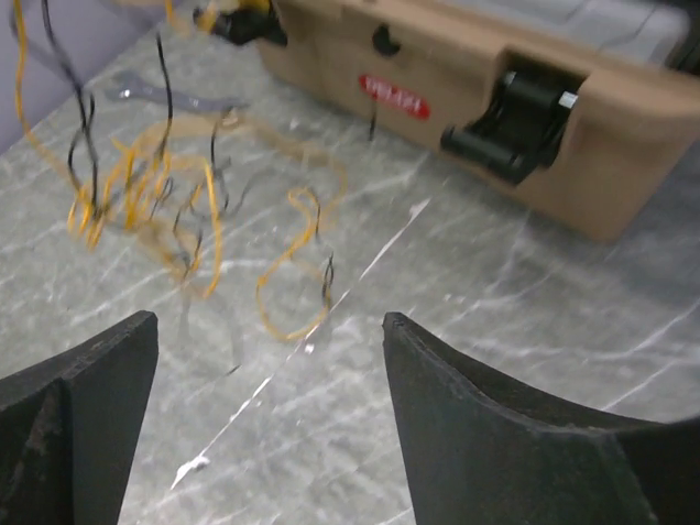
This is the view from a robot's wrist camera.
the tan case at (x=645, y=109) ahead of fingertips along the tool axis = 130 millimetres
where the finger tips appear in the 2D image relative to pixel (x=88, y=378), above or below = Above
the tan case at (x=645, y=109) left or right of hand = Right
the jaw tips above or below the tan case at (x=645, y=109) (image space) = Below
